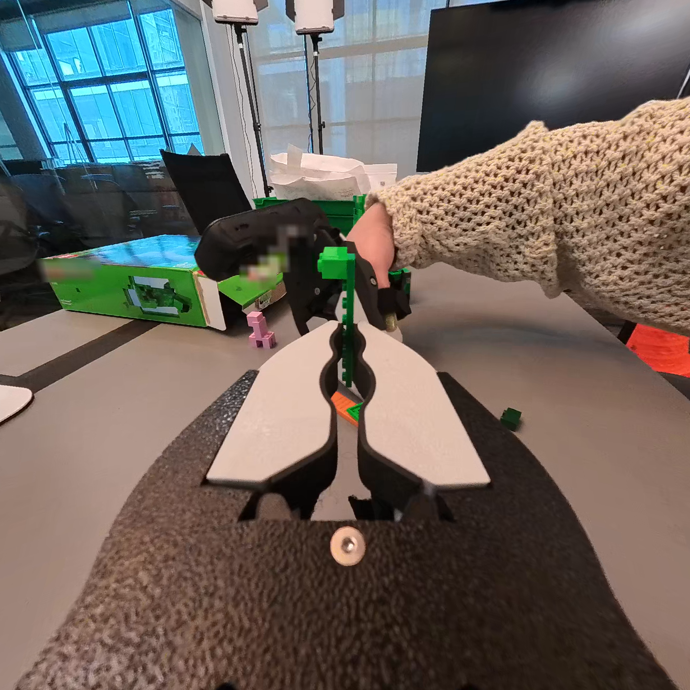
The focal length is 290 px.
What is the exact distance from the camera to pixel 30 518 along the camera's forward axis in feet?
0.55

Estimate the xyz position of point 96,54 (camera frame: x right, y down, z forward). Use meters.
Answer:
(-3.050, -3.566, 3.548)

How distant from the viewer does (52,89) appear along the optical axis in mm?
3635

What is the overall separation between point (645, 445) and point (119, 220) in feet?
13.24

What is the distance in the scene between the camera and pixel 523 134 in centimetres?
24.7

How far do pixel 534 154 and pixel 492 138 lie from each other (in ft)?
8.76

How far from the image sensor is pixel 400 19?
3.01m

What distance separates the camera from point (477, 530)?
5.5 centimetres

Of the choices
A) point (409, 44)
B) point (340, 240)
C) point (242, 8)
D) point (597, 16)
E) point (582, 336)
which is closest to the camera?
point (340, 240)

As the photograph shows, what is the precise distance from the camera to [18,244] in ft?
6.96

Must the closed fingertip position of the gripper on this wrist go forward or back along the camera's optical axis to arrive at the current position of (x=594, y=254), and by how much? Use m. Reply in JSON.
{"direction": "forward", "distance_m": 0.102}

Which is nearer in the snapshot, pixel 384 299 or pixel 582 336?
pixel 384 299

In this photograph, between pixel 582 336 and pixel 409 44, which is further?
pixel 409 44

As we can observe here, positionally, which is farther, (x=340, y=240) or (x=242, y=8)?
(x=242, y=8)

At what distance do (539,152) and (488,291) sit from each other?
262 millimetres

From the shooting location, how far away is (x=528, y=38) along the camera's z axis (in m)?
1.95

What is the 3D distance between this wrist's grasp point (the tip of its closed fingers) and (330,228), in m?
0.12

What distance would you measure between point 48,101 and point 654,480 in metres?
6.20

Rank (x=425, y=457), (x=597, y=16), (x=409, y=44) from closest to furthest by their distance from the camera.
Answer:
(x=425, y=457)
(x=597, y=16)
(x=409, y=44)

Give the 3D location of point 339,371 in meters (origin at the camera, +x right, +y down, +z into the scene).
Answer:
(-0.005, 0.024, 0.265)

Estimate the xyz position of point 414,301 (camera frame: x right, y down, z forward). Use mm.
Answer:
(106, -67, 443)

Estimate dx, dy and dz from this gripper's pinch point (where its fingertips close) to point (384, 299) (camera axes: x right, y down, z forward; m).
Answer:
(0.032, -0.028, 0.098)

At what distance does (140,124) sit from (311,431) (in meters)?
5.53

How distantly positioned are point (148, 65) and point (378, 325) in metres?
5.32

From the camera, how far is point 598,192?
22.7 centimetres

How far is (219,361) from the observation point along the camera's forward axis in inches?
12.13

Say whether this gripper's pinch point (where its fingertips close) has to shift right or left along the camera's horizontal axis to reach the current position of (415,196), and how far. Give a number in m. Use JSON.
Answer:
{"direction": "right", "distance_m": 0.062}
